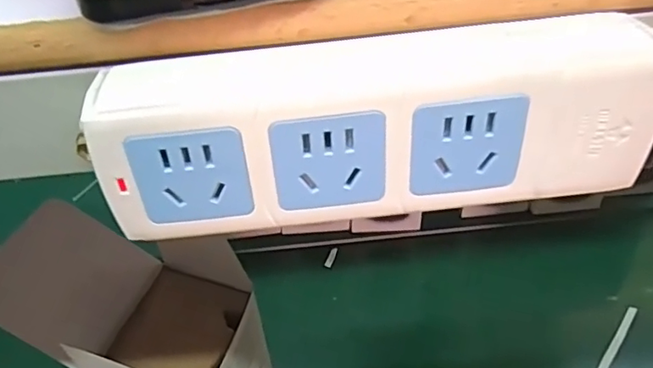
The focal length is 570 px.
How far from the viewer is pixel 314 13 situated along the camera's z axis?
0.563 feet

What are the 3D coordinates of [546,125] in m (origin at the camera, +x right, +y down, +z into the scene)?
(0.065, -0.017, 0.169)

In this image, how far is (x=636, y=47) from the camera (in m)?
0.16

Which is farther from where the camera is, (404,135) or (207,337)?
(207,337)

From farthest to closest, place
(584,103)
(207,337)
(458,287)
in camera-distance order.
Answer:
(458,287), (207,337), (584,103)

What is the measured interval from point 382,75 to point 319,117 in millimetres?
22

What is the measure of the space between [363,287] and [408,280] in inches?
3.85

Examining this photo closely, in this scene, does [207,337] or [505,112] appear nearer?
[505,112]

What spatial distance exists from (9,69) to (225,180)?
0.08 meters

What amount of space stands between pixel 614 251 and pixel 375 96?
39.72 inches

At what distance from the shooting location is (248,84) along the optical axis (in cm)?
16.5

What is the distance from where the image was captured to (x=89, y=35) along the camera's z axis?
0.557ft

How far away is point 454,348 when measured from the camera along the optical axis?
99.4 cm

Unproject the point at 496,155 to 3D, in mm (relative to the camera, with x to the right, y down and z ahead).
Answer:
(52, -9, 175)

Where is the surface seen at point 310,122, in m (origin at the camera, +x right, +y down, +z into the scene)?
(-0.005, -0.017, 0.161)

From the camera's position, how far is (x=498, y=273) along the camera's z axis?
40.79 inches

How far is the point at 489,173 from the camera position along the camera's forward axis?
179 millimetres

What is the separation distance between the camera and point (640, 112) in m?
0.17

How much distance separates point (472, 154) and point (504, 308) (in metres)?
0.93

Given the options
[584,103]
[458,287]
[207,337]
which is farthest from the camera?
[458,287]

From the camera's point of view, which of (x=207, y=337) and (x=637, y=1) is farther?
(x=207, y=337)

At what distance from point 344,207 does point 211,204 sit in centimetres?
4.2

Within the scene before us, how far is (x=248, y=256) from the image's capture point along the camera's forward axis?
889 mm
